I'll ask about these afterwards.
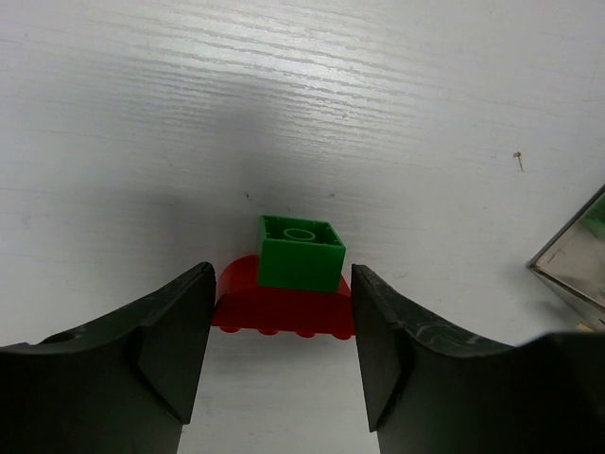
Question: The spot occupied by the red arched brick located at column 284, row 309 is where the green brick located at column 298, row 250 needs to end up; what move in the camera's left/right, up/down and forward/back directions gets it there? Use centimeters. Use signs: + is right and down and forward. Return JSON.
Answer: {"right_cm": -0.5, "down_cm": 2.3, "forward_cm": 0.9}

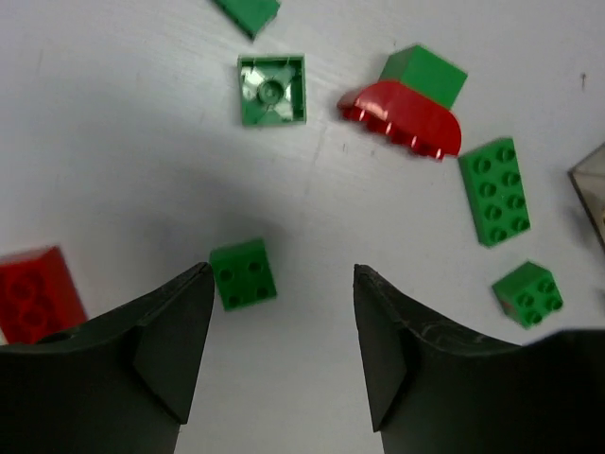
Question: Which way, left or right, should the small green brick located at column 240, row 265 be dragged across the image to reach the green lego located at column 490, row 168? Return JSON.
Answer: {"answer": "right"}

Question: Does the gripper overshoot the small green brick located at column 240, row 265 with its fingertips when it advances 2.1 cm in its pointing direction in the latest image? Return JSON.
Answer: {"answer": false}

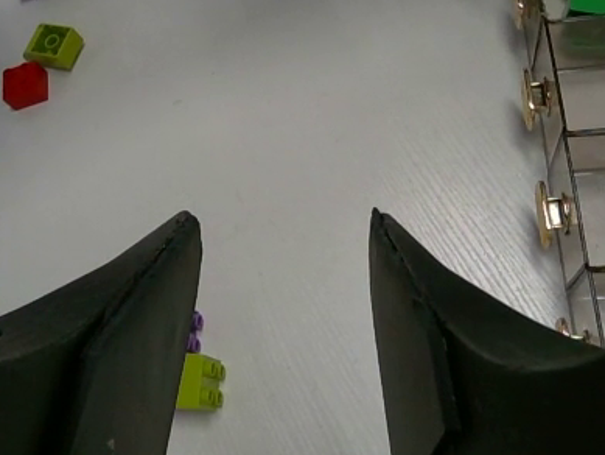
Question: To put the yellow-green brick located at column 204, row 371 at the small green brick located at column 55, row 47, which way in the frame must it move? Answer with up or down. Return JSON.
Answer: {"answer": "up"}

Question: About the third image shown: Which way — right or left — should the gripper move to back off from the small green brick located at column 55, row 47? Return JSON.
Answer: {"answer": "right"}

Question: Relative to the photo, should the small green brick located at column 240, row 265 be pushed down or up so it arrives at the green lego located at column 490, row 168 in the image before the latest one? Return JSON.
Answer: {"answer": "up"}

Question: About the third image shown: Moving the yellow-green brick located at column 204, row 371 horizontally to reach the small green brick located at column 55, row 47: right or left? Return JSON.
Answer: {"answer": "left"}

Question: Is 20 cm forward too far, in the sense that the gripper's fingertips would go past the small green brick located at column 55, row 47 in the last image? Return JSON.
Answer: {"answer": false}

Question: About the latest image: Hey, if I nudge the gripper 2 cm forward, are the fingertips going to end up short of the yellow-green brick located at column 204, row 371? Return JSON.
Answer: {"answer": true}

